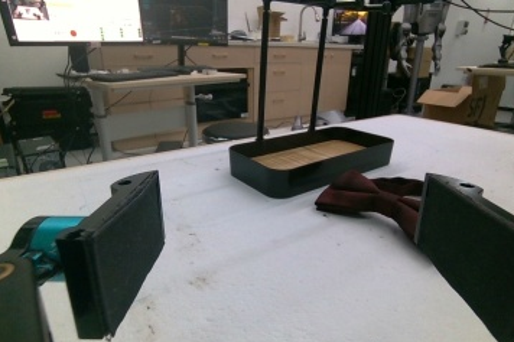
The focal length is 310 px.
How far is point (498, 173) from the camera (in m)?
0.375
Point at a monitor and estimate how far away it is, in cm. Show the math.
Position in the image: (181, 22)
Edge pixels: (142, 22), (227, 22)
Size in pixels = 227 - 142 = 85 px
Actual size: about 51.5 cm
Depth = focal length * actual size / size in pixels = 310 * 51.5 / 85 = 187.8 cm
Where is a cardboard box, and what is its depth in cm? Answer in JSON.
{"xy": [461, 104], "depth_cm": 201.5}
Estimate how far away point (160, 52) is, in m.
2.377
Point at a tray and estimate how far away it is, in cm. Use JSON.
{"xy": [334, 147], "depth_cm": 43.3}
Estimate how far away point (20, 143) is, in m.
1.531
